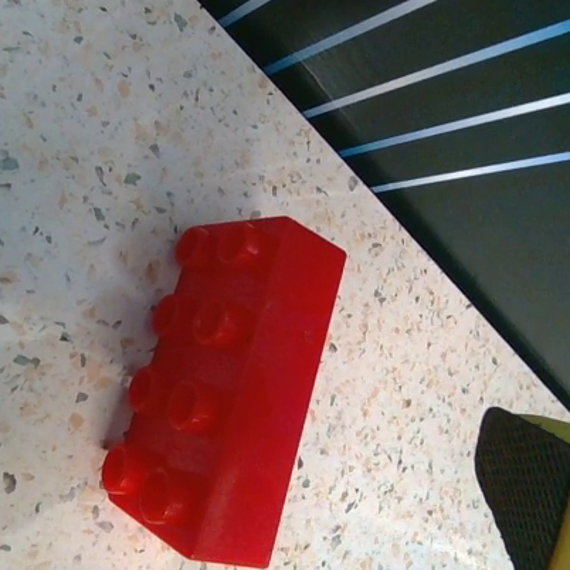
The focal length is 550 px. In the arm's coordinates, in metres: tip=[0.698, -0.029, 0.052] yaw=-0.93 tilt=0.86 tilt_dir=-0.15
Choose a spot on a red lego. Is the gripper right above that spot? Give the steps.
Red lego: at (199, 471)
Where the gripper would land: (178, 427)
Offset right in the picture ≈ 0.002 m
Offset up in the picture ≈ -0.008 m
Picture right, in the arm's axes = (cos(yaw), sin(yaw)) = (cos(-0.93), sin(-0.93)) = (0.598, -0.802)
Picture up, in the arm's axes = (-sin(yaw), cos(yaw)) = (0.802, 0.598)
Move = offset right × picture right + offset up × picture up = 0.002 × (0.598, -0.802) + (-0.008) × (0.802, 0.598) = (-0.005, -0.006) m
Target = tip + move = (0.698, -0.029) + (-0.005, -0.006) = (0.693, -0.035) m
Length of the move = √((-0.005)² + (-0.006)²) = 0.008 m
Lined up (within 0.02 m)? 0.008 < 0.02, so yes
